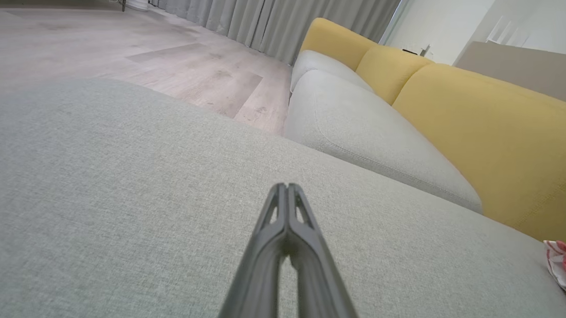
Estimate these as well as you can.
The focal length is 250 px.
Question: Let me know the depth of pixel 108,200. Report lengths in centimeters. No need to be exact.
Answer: Approximately 19 cm

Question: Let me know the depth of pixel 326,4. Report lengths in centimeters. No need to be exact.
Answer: Approximately 318 cm

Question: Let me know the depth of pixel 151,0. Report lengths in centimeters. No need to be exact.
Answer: Approximately 324 cm

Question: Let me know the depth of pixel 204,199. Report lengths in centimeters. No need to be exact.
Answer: Approximately 22 cm

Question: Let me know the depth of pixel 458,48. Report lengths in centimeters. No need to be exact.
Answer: Approximately 167 cm

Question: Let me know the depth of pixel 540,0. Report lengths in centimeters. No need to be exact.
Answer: Approximately 145 cm

